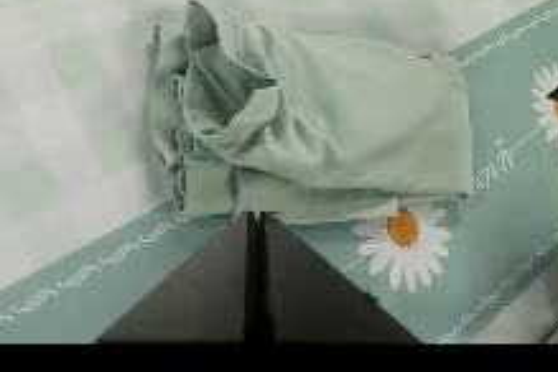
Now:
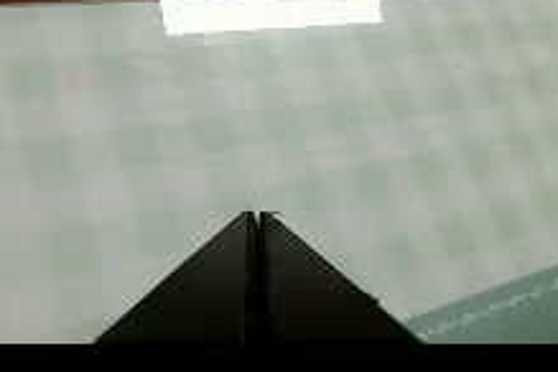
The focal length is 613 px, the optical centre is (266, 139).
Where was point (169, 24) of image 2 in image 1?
out of view
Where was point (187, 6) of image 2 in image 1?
out of view
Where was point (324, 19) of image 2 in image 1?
out of view
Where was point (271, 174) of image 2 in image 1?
[107, 16]
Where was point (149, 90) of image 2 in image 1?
out of view
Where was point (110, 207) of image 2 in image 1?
out of view
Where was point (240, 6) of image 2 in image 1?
out of view
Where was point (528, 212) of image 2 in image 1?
[396, 19]
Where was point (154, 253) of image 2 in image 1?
out of view
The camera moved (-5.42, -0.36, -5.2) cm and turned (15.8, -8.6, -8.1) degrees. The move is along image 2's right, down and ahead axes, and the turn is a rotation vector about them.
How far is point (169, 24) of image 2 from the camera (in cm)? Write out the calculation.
In image 1: out of view, so can't triangulate
Depth: about 62.9 cm
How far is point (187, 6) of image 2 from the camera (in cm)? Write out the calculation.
In image 1: out of view, so can't triangulate
Depth: about 64.8 cm
